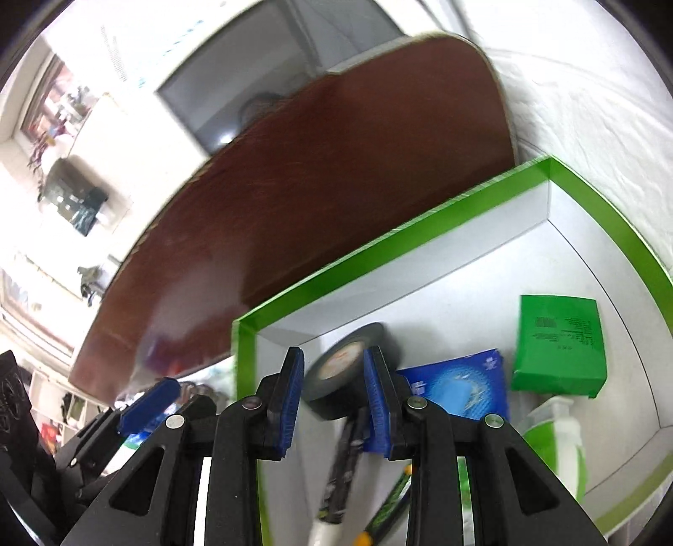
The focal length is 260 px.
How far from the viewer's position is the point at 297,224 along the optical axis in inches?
6.46

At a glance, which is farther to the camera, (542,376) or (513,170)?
(513,170)

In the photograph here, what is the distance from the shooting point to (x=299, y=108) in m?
0.110

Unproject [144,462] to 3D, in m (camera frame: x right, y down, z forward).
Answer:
(-0.050, 0.047, 0.043)

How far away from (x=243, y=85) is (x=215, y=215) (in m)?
0.093

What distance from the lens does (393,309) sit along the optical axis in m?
0.211

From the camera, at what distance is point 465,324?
0.171 metres

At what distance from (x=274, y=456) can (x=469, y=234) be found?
0.184 m

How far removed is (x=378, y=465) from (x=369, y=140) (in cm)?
21.0

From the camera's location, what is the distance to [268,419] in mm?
70

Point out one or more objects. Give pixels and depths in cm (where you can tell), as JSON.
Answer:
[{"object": "blue packet", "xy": [463, 391]}, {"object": "black tape roll", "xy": [341, 370]}, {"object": "green-rimmed white box", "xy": [379, 248], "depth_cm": 17.3}, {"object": "green-and-white bottle", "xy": [555, 441]}, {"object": "green carton", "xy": [560, 345]}]

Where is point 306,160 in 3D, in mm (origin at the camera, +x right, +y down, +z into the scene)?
(-16, -71, 133)

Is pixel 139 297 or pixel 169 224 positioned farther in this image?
pixel 139 297

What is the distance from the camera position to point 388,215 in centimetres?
16.9

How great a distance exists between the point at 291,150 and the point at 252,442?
0.445ft

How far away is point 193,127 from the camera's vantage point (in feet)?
0.458

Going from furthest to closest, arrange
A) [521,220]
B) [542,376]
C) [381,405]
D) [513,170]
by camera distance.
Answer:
[521,220] → [513,170] → [542,376] → [381,405]

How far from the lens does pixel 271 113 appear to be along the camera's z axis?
110 mm
